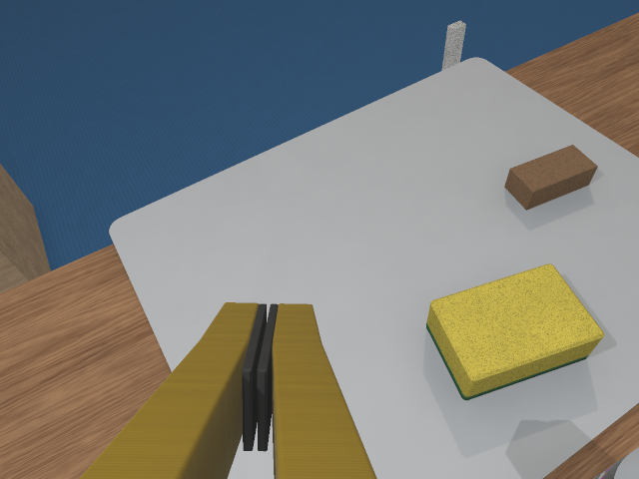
The actual distance between the sponge @ column 511, row 330 and the box @ column 550, row 177 is close to 0.2 meters.
From the viewpoint of this photo, the box @ column 550, row 177 is 0.5 meters away.
Looking at the point at column 340, row 107 and the sponge @ column 511, row 330, the one further back is the point at column 340, row 107.
The direct distance between the point at column 39, row 155 and the point at column 301, row 167 works out to 1.7 meters.
The distance between the lens and the point at column 539, row 283 is 0.4 meters.
